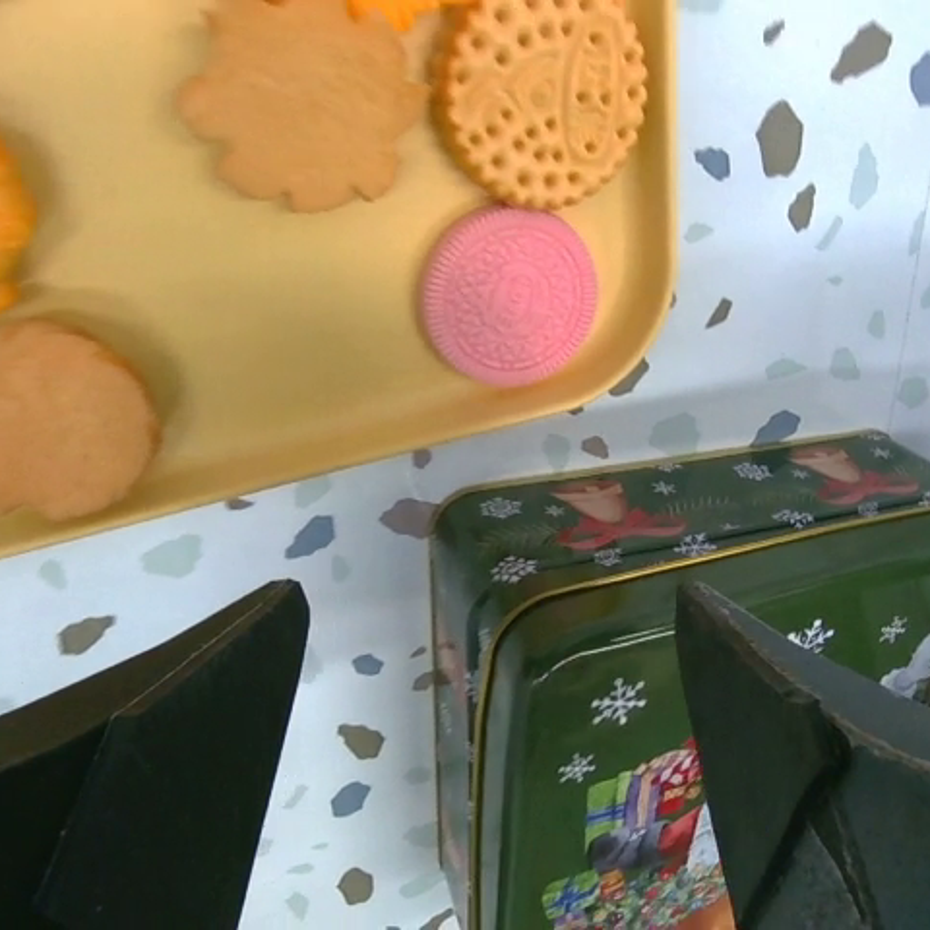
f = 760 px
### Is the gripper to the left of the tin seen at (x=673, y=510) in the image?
Yes

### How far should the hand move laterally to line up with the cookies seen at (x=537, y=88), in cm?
Right: 1.0cm

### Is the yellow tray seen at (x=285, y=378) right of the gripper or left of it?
Left

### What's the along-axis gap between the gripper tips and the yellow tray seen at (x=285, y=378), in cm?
5.5cm

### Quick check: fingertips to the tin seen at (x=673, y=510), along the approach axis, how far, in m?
0.048m

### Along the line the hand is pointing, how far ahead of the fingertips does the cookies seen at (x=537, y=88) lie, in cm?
8.6cm

